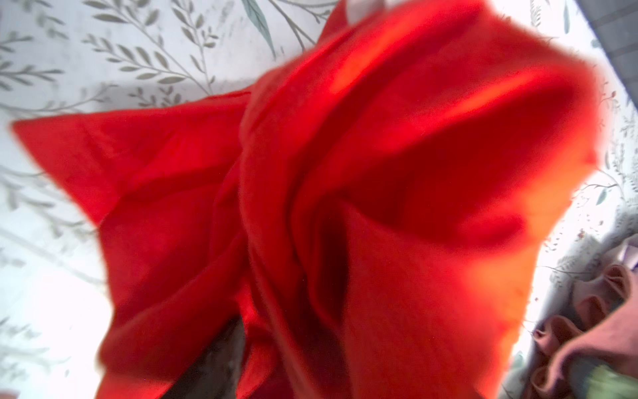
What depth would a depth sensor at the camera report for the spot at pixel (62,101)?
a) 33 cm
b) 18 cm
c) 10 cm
c) 10 cm

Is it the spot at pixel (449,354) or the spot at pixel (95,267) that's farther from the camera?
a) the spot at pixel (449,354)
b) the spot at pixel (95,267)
b) the spot at pixel (95,267)

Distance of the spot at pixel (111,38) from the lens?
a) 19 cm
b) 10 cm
b) 10 cm

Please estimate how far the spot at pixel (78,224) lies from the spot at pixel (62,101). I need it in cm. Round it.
5 cm

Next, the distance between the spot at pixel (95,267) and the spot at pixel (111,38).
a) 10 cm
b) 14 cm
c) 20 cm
a) 10 cm

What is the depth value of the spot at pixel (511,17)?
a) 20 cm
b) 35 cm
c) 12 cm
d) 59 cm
a) 20 cm

